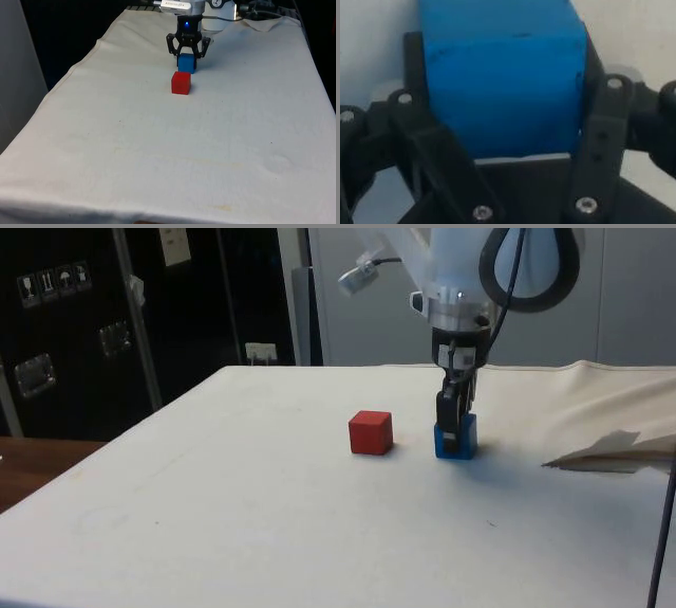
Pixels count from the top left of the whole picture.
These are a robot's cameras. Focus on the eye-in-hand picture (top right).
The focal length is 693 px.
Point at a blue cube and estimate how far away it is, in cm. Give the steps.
Position in the image: (502, 61)
Endpoints: (426, 75), (585, 59)
Apparent size = √((585 − 426)² + (75 − 59)²) = 160 px
Physical size ≈ 4.5 cm
Distance = focal length × physical size / apparent size = 693 × 4.5 / 160 = 19.5 cm
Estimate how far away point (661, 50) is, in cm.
27.3
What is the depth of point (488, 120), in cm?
20.5
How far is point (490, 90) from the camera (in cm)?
20.0
